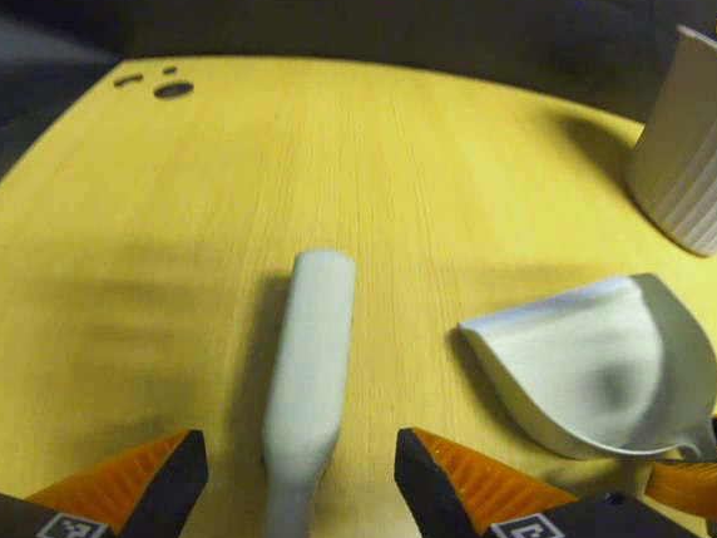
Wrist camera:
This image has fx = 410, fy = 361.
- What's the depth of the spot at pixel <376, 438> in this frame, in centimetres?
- 21.2 centimetres.
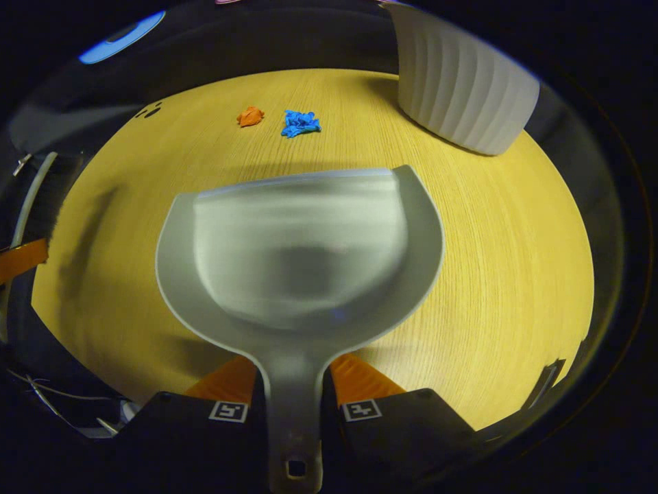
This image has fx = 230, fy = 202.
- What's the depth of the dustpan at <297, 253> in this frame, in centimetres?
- 15.6 centimetres.
